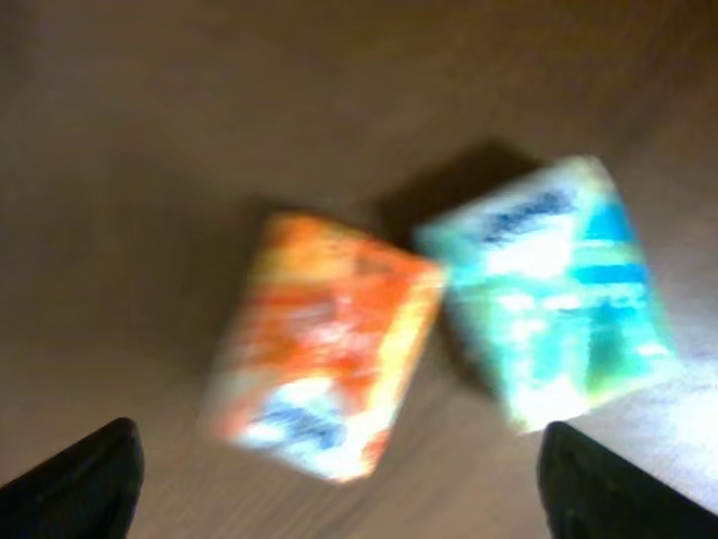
nearest to the jaws — the green-and-white Kleenex tissue pack at (557, 315) or the packet at (320, 354)?
The packet
